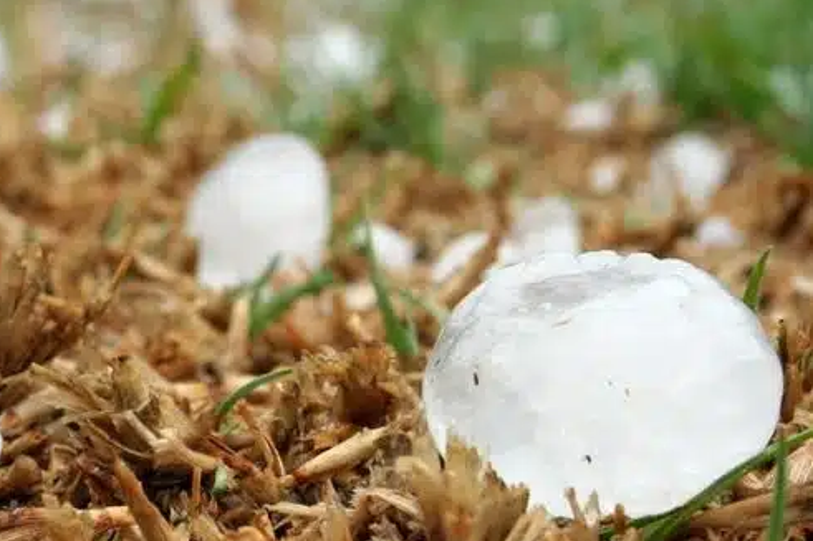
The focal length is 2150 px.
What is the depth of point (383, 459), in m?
0.278
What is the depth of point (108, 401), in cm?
28.0
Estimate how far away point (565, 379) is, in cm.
25.1
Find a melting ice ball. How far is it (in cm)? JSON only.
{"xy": [605, 378], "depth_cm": 25.1}
